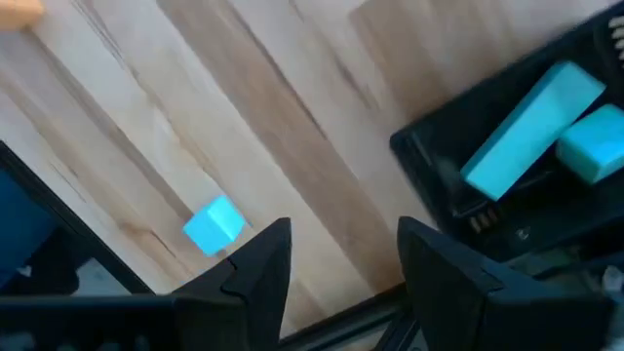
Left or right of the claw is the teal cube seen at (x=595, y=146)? Right.
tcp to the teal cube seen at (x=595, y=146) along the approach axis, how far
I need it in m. About 0.086 meters.
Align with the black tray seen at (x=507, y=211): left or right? Right.
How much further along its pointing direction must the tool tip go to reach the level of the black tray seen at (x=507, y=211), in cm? About 11.7 centimeters.
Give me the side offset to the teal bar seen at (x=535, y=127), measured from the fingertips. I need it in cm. 13.0 centimeters to the right.
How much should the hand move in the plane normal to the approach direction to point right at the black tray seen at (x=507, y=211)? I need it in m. 0.132 meters to the right / 0.052 meters down.
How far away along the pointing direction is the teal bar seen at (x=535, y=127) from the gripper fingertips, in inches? About 4.1 inches.
